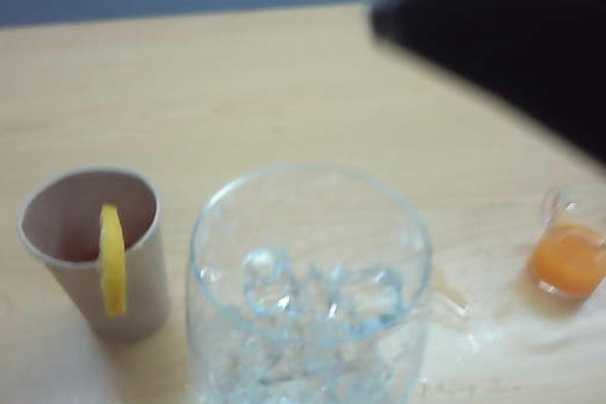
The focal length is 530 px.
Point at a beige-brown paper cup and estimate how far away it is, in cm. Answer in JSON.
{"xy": [59, 227], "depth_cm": 32.0}
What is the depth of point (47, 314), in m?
0.358
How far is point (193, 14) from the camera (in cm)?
62.7
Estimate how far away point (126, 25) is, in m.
0.605
